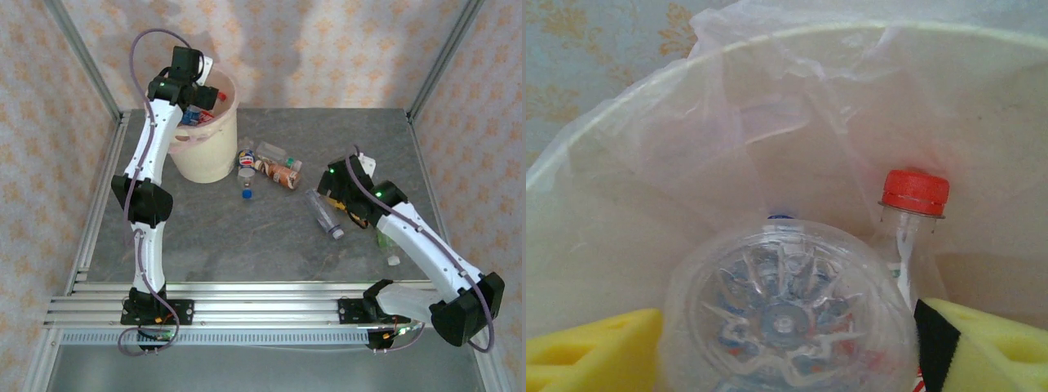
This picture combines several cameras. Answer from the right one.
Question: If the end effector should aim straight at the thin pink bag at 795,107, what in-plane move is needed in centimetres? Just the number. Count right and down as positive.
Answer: +0.3, -4.8

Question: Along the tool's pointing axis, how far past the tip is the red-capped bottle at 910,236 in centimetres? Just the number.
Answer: 6.7

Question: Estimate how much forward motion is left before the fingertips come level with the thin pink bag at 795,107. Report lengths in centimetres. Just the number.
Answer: 6.2

